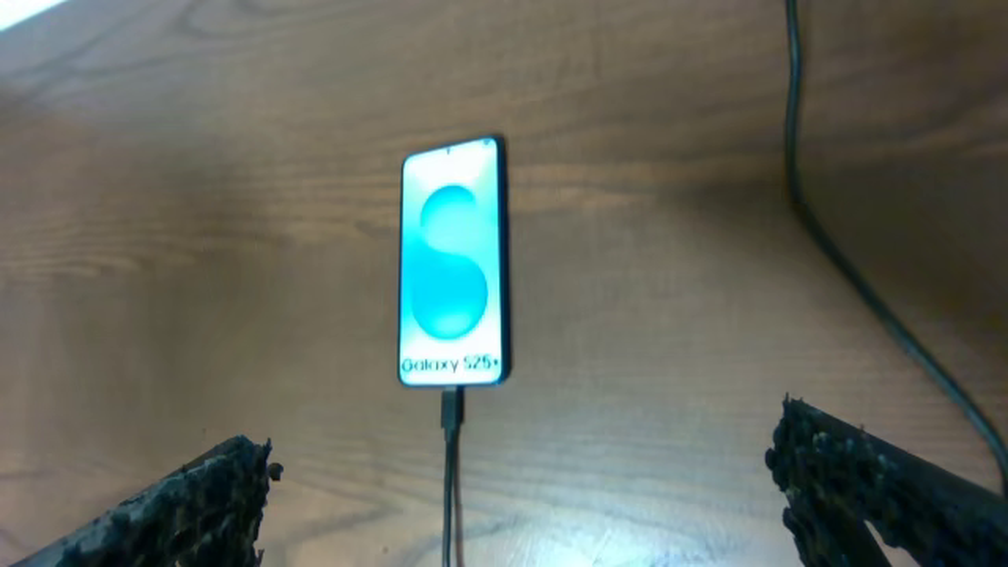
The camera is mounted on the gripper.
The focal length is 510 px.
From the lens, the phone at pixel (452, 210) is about 0.333m away.
